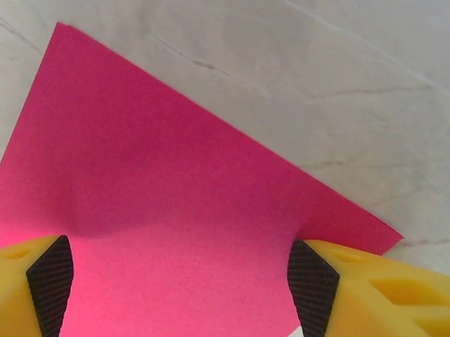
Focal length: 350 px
I'm trying to aim at the paper at pixel <182, 215> — tell me the sideways and up/down shift. (Unit: millimetres) Digits only. Positive means left and down.
(0, -10)

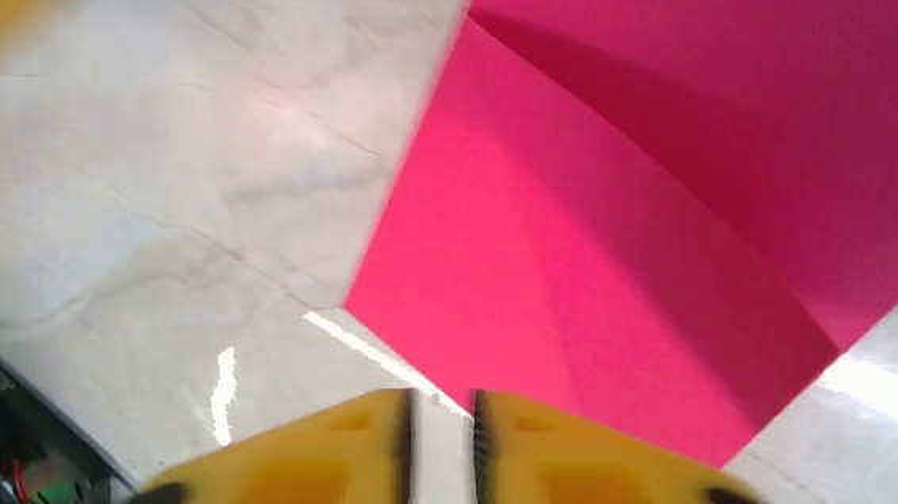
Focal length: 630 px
I'm trying to aim at the pink sheet at pixel <686, 135> — tell me the sideways and up/down shift. (Unit: millimetres) Digits only. Count left and down as positive.
(-44, -31)

